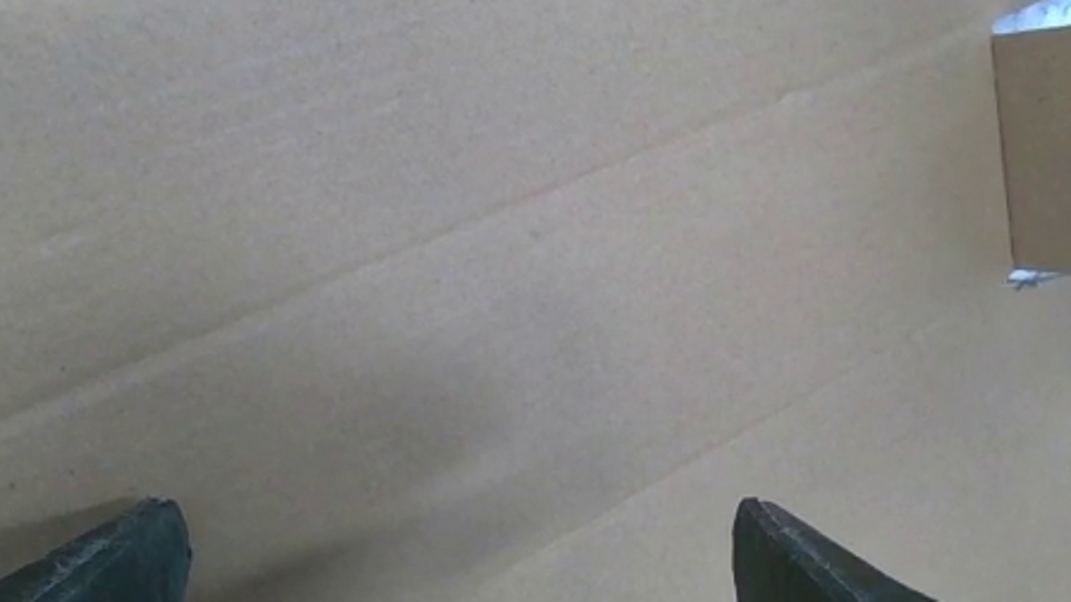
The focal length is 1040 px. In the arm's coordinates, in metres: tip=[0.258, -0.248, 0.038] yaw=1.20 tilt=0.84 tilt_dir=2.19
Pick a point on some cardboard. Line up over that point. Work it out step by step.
Cardboard: at (350, 175)
Where the gripper would land: (382, 481)
Gap right in the picture ~ -0.004 m
Gap up in the picture ~ 0.049 m
Picture right, in the arm's axes = (cos(yaw), sin(yaw)) = (cos(1.20), sin(1.20)) = (0.362, 0.932)
Picture up, in the arm's axes = (-sin(yaw), cos(yaw)) = (-0.932, 0.362)
Move = gap right * picture right + gap up * picture up = -0.004 * (0.362, 0.932) + 0.049 * (-0.932, 0.362) = (-0.047, 0.014) m
New position = tip + move = (0.258, -0.248) + (-0.047, 0.014) = (0.211, -0.234) m
Distance to move = sqrt((-0.047)**2 + 0.014**2) = 0.049 m
Lined up to begin with (within 0.02 m)? 0.049 >= 0.02, so no
